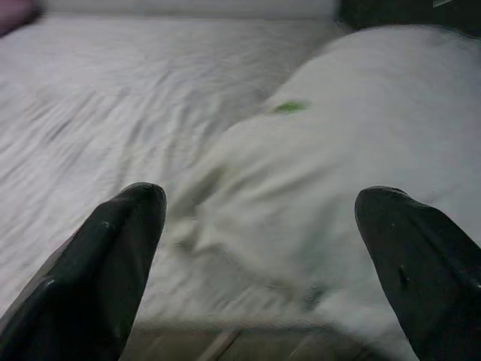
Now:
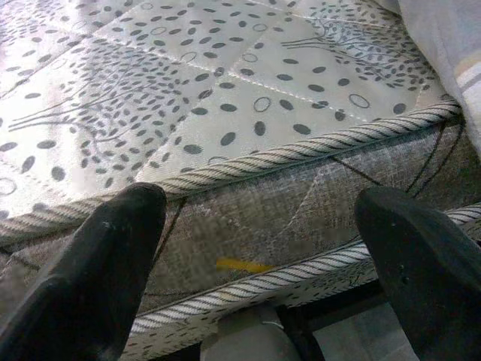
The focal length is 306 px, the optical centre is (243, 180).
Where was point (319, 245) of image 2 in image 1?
out of view
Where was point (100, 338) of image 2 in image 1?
on the gripper
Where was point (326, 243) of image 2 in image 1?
out of view
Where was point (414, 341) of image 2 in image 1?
on the gripper
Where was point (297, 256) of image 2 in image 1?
out of view
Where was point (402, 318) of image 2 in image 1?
on the gripper
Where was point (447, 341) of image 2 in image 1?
on the gripper
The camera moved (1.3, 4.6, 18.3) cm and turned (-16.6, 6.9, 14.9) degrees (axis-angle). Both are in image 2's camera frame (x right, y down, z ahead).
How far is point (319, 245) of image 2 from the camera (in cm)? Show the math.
Same point in image 1: out of view, so can't triangulate
Depth by eye ≈ 15.5 cm
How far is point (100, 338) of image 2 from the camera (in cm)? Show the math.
Same point in image 1: it moves with the camera, so can't triangulate
Depth by eye ≈ 6.2 cm
